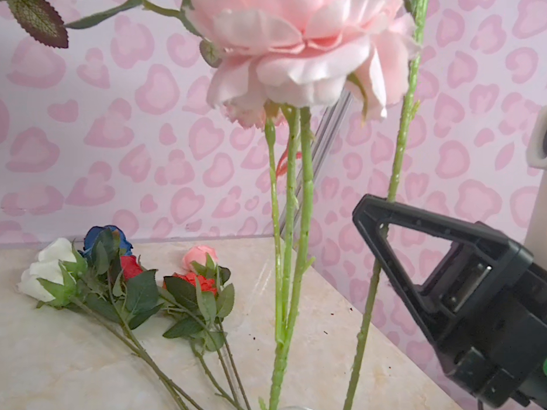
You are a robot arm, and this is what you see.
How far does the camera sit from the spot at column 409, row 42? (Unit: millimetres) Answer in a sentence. In this image, the depth of the spot at column 409, row 42 is roughly 136 mm.
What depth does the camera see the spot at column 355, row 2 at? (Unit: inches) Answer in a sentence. From the lens, the spot at column 355, row 2 is about 4.5 in away.
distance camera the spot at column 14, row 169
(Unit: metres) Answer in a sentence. Seen from the camera, the spot at column 14, row 169 lies at a depth of 0.599 m.
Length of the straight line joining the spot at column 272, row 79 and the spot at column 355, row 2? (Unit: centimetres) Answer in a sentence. The actual distance between the spot at column 272, row 79 and the spot at column 355, row 2 is close to 3.1 cm.
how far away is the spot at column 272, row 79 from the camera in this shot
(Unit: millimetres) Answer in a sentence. The range from the camera to the spot at column 272, row 79 is 120 mm.
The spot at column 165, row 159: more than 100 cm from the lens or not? no
